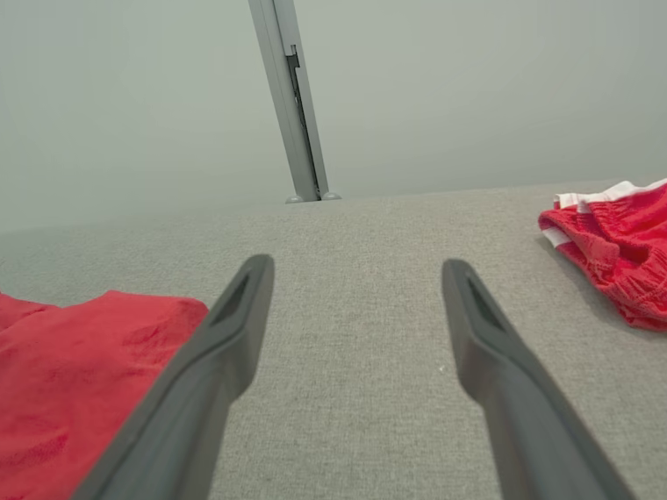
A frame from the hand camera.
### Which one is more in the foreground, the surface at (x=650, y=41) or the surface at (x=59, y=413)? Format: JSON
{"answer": "surface at (x=59, y=413)"}

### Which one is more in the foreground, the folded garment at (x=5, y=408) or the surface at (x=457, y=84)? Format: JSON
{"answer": "folded garment at (x=5, y=408)"}

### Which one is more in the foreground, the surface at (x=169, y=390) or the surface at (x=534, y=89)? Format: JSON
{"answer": "surface at (x=169, y=390)"}

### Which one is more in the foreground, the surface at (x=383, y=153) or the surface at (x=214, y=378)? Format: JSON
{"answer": "surface at (x=214, y=378)"}

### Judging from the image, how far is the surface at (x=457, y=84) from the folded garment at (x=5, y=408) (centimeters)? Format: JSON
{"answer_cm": 65}

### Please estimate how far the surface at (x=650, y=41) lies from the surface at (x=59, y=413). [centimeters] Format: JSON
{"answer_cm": 79}

